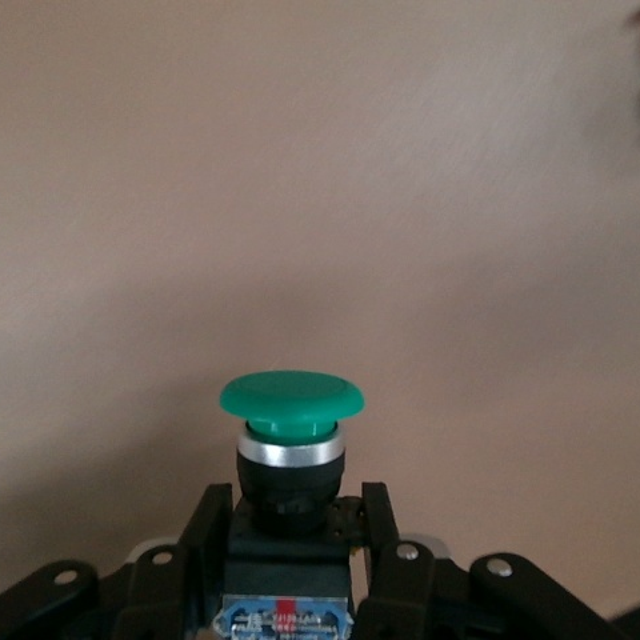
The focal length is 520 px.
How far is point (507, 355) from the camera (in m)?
0.291
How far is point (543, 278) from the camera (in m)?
0.285
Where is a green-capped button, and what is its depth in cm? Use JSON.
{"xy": [292, 407], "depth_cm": 12.5}
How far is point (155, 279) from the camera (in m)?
0.274
